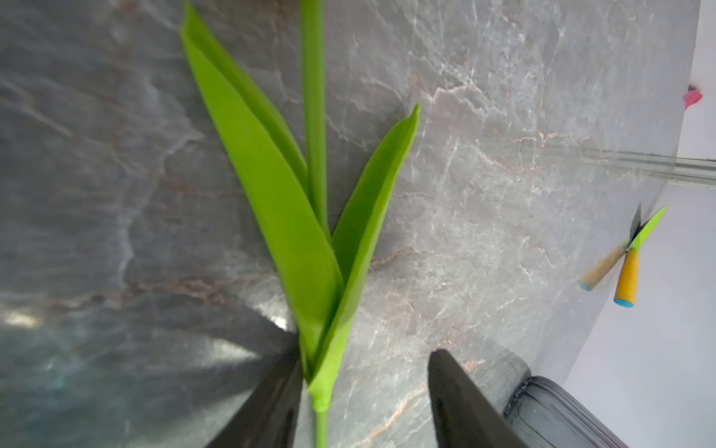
What margin of depth does the point at 570,287 have over the point at 191,265, in inches? Digits only. Answer: 9.6
How much distance separates the camera from the point at 333,365, in inches? Digits only. Answer: 3.8
Depth estimate for the point at 355,370, please. Report lengths in inches. Digits only. Answer: 4.7
Which has the larger depth value, the point at 88,349 or the point at 637,421? Answer: point at 637,421
The point at 332,187 closer than 6 inches to the lens? Answer: yep
What's the length of the vector from the point at 332,187 to the point at 191,265, in inches? Digits only. Answer: 1.8
